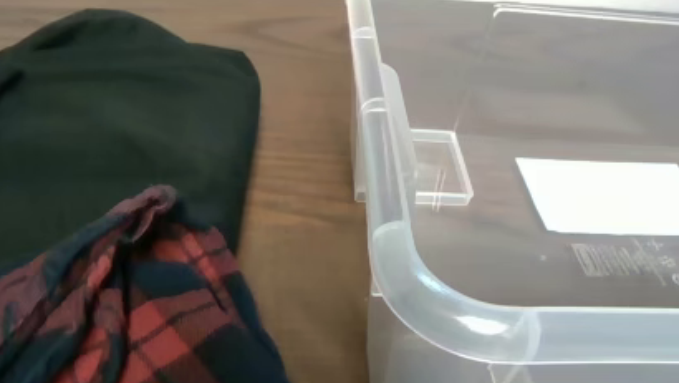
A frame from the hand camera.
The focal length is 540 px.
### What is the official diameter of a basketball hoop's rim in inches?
18 inches

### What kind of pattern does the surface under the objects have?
It has a brown wood-grain pattern.

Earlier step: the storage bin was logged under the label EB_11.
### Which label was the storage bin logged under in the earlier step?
EB_11

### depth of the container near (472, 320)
approximately 12.0 centimeters

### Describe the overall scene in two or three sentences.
A clear plastic bin sits on the right side of a brown wood-grain surface. On the left are two pieces of fabric, a plain dark one and a crumpled plaid one in front of it.

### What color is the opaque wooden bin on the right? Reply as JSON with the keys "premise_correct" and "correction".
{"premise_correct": false, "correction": "The bin on the right is not opaque wood; it is clear, see-through plastic."}

